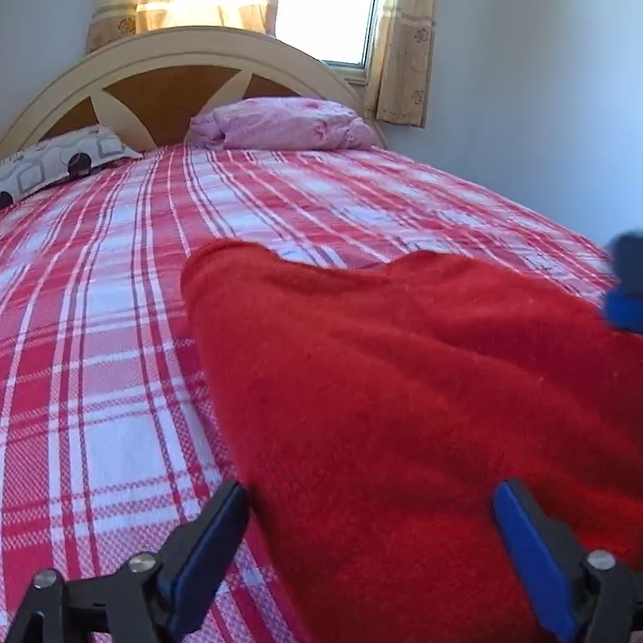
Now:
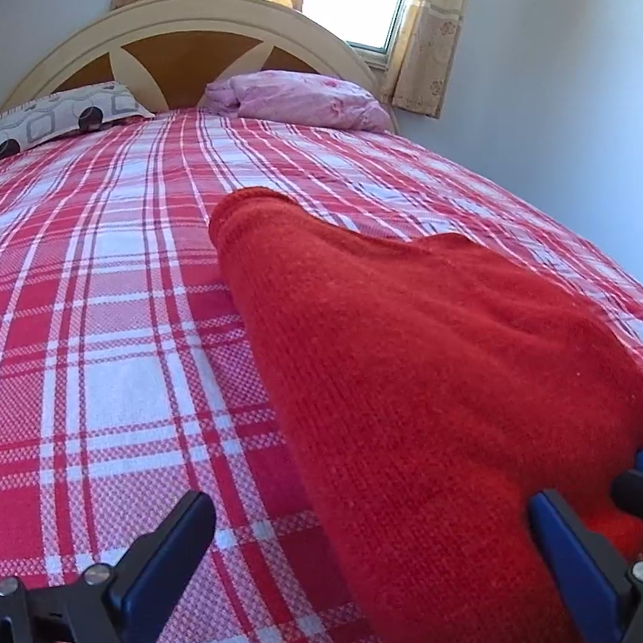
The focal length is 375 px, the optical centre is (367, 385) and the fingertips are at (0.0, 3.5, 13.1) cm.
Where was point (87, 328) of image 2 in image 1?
[85, 390]
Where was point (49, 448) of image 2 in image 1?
[57, 507]
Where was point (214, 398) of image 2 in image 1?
[203, 452]
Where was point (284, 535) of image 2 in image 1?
[271, 581]
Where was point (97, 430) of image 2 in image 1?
[99, 488]
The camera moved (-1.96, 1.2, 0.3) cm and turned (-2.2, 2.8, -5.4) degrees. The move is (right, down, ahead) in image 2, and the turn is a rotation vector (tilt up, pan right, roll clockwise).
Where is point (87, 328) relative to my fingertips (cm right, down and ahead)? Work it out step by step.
Same point in image 1: (85, 390)
Lens distortion: too large to triangulate
Depth by eye ≈ 16.9 cm
Right of the camera ≈ -16.0 cm
Down from the camera ≈ -3.3 cm
Offset = (right, down, depth) - fingertips = (-16.0, -3.3, 16.9) - (0.0, 3.5, 13.1) = (-16.0, -6.8, 3.8) cm
Is that point where the fingertips would close? no
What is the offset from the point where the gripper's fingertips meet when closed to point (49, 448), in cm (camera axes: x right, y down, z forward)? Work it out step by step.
Same point in image 1: (57, 507)
Lens distortion: too large to triangulate
Depth by eye ≈ 11.6 cm
Right of the camera ≈ -13.7 cm
Down from the camera ≈ 2.7 cm
Offset = (right, down, depth) - fingertips = (-13.7, 2.7, 11.6) - (0.0, 3.5, 13.1) = (-13.7, -0.8, -1.5) cm
Is that point where the fingertips would close? no
